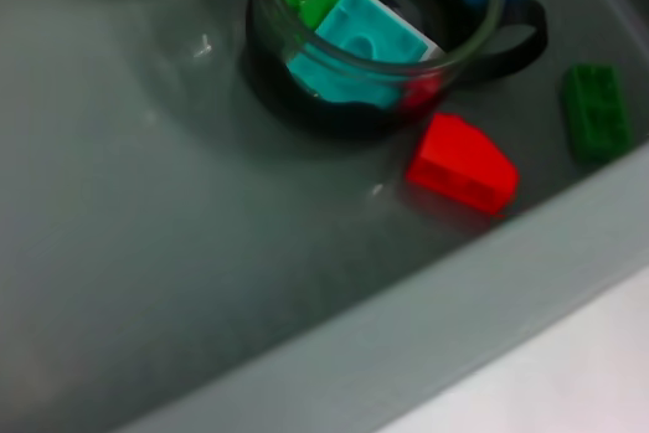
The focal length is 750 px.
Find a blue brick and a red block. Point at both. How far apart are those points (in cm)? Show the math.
Blue brick: at (358, 26), depth: about 24.0 cm
Red block: at (459, 164), depth: about 25.2 cm
Difference across the image: about 5.6 cm
Depth difference = 25.2 - 24.0 = 1.2 cm
Total distance = sqrt(difference across the image^2 + depth difference^2) = sqrt(5.6^2 + 1.2^2) = 5.7 cm
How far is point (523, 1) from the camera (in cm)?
24.4
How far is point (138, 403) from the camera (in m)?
0.221
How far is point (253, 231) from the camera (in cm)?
24.7
